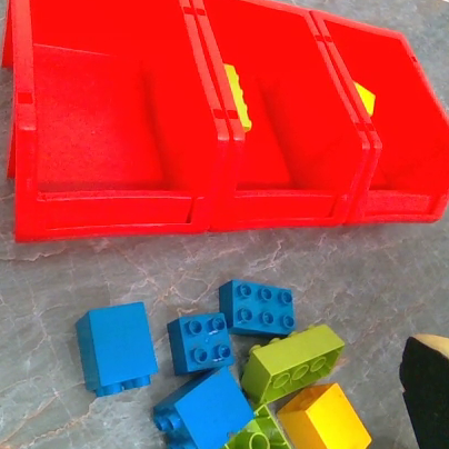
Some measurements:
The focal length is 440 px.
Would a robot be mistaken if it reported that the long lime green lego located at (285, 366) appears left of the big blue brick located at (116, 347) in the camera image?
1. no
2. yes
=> 2.
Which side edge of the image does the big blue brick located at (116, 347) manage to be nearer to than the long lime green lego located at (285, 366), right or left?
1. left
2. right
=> 1.
